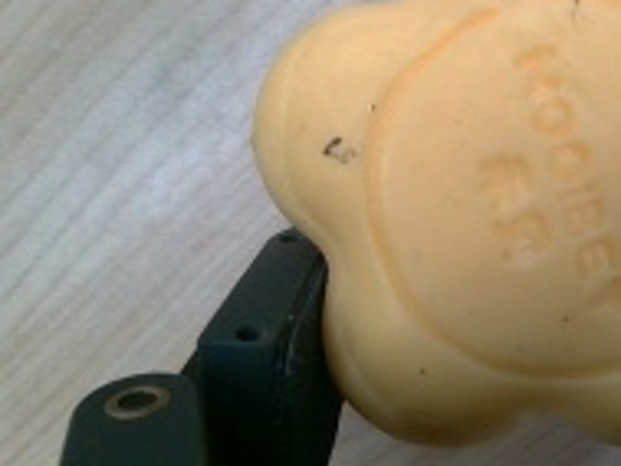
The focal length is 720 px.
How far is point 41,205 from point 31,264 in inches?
0.43

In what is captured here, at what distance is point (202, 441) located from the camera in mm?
66

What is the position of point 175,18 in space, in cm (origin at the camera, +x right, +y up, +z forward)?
(-2.1, 3.6, 12.8)

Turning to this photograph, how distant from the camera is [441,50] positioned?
0.064 m

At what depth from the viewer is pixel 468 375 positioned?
0.067m

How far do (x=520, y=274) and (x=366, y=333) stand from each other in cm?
1.7

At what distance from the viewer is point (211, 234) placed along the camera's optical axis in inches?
5.11

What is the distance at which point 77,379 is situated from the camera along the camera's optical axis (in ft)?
0.459

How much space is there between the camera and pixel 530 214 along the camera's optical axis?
0.062 meters

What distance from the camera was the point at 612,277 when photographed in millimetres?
61

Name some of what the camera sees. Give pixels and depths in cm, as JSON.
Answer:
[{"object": "yellow flower-shaped soap", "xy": [553, 165], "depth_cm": 6.1}]

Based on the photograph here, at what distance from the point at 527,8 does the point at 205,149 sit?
7.6 centimetres

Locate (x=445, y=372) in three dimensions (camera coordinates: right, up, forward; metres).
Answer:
(0.013, -0.013, 0.067)

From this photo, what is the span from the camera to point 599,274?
0.061 metres

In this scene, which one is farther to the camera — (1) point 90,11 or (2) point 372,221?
(1) point 90,11
